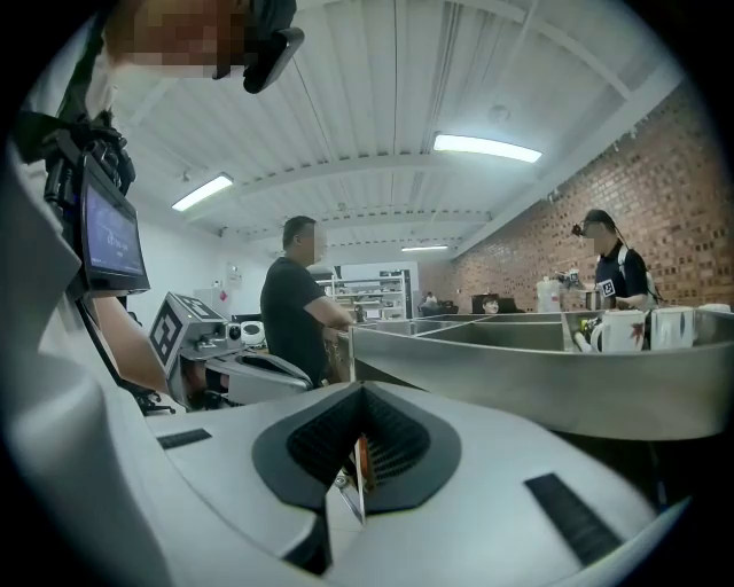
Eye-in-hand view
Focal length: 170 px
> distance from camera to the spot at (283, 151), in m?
1.486 meters
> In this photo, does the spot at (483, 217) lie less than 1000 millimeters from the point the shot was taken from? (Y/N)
N
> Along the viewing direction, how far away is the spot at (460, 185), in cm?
209.1 centimeters
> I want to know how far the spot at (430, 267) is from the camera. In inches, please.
160.8 inches
